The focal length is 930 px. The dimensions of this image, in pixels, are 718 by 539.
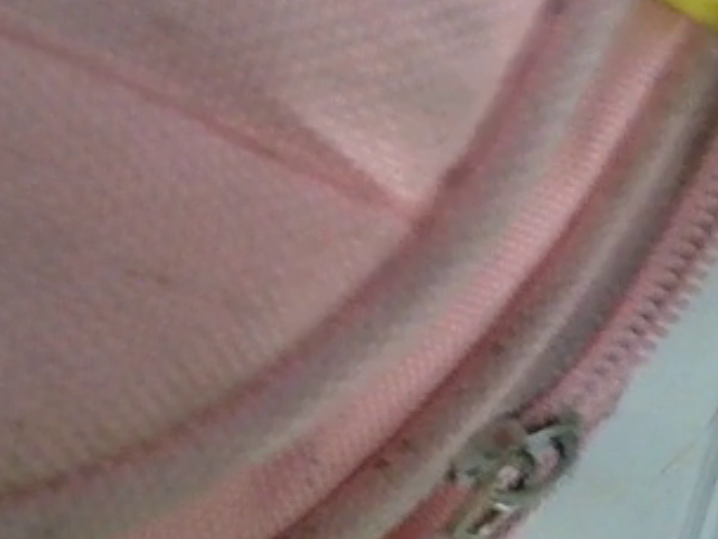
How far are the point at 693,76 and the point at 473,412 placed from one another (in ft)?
0.118

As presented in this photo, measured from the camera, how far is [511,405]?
0.248 feet

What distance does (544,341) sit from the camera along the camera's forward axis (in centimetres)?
7.5

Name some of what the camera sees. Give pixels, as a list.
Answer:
- student bag (1, 213)

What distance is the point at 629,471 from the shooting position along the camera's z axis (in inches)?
8.51

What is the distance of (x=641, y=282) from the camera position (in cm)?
7.9

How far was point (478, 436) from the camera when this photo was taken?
7.4cm

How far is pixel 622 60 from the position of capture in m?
0.078

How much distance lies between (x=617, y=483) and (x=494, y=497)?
150mm

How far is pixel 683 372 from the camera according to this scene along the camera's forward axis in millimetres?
223

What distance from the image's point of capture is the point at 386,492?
72 millimetres

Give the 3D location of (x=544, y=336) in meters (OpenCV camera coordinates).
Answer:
(0.015, 0.005, 0.074)

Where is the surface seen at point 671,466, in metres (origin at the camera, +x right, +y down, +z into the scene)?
(0.078, 0.049, 0.226)
